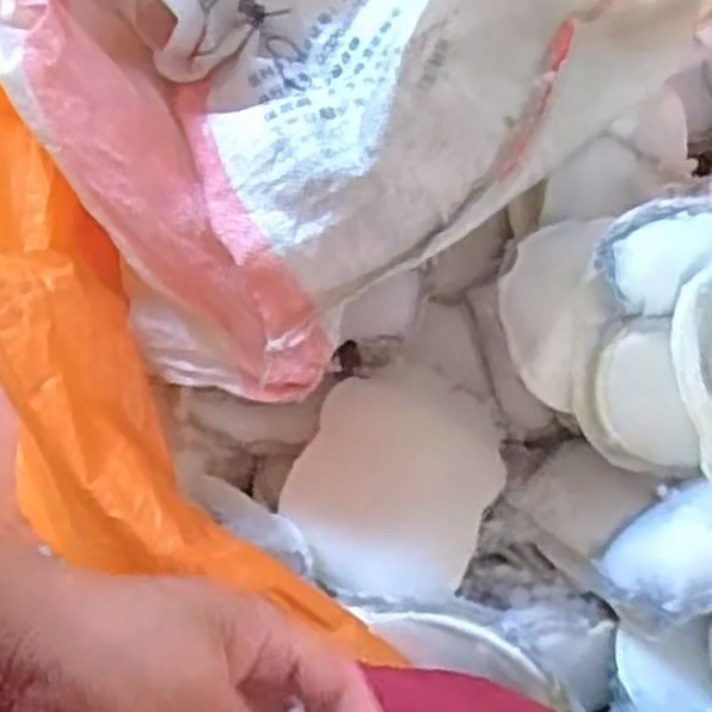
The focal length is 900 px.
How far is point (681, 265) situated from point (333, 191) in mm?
230

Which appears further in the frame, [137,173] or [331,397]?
[331,397]

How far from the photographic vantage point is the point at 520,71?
24.46 inches

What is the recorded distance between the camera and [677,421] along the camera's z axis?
59.9 centimetres

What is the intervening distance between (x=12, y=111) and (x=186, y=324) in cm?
19.6

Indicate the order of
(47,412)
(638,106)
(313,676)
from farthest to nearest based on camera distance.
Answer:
1. (638,106)
2. (47,412)
3. (313,676)

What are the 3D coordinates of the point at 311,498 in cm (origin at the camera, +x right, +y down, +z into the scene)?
(-3.6, 10.8, 70.8)

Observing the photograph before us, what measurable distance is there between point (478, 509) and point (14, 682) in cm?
41.2

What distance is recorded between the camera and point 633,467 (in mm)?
631

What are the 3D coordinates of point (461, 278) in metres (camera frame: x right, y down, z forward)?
(0.082, -0.061, 0.710)

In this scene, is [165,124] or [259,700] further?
[165,124]

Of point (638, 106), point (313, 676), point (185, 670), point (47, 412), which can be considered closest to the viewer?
point (185, 670)

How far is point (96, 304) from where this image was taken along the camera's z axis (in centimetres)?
63.8

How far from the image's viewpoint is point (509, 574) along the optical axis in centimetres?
67.5

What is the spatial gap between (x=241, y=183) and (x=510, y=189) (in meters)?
0.178

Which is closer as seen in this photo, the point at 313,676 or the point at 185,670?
the point at 185,670

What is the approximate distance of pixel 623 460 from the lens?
629 mm

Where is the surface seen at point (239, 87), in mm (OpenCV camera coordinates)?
(-84, -194, 631)

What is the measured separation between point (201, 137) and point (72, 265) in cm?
12.9

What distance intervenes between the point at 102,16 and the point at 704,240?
1.472 feet

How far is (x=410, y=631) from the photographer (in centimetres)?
59.3

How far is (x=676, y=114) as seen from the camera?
69.5 cm

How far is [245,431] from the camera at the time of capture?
0.720 meters
